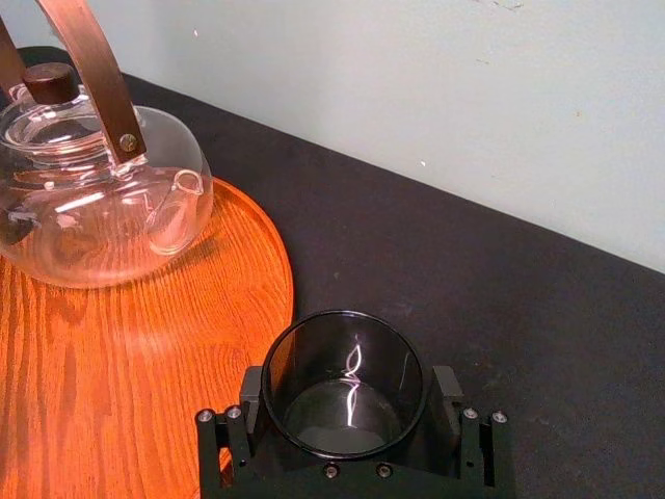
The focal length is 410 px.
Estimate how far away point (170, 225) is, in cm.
24.5
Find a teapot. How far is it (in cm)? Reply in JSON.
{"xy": [107, 181], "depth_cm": 23.0}
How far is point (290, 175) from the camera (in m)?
0.376
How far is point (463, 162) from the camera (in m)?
0.322
